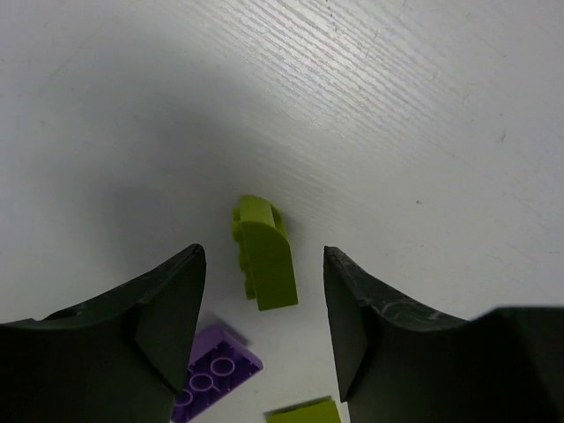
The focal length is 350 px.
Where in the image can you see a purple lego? 216,374
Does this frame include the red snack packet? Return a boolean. false
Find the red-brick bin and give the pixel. red-brick bin not found
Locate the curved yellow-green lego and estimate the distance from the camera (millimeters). 264,256, 152mm
